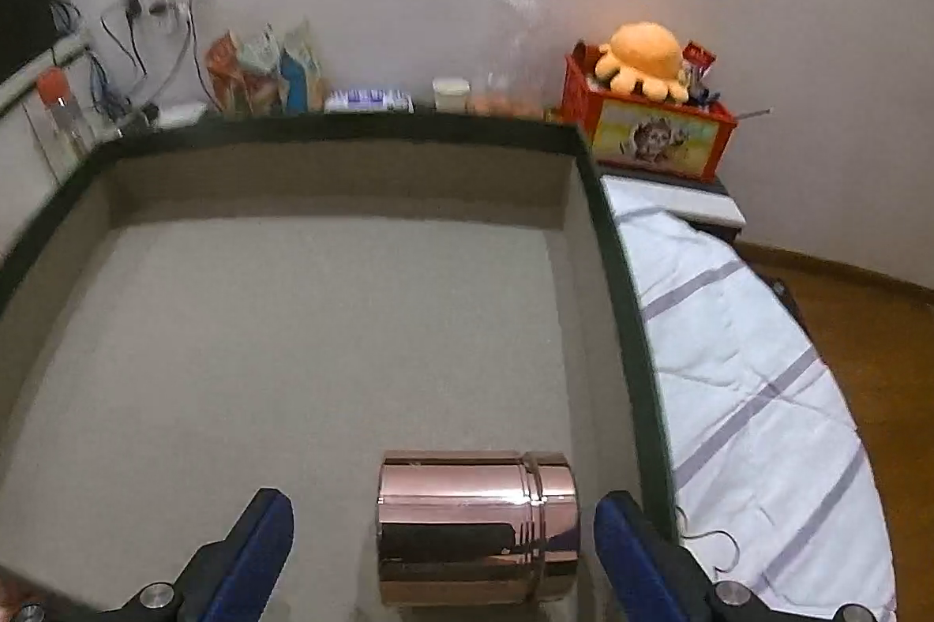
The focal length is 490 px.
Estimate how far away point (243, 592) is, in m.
0.081
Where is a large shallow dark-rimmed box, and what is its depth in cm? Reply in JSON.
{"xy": [228, 310], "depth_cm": 21.4}
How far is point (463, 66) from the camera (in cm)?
90.8
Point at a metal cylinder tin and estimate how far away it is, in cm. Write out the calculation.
Pixel: (470, 527)
Endpoints: (376, 528), (579, 528)
Apparent size = 579 - 376 = 203 px
Real size ≈ 5.2 cm
Distance from the camera = focal length · real size / apparent size = 490 · 5.2 / 203 = 12.6 cm
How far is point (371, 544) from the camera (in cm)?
15.7
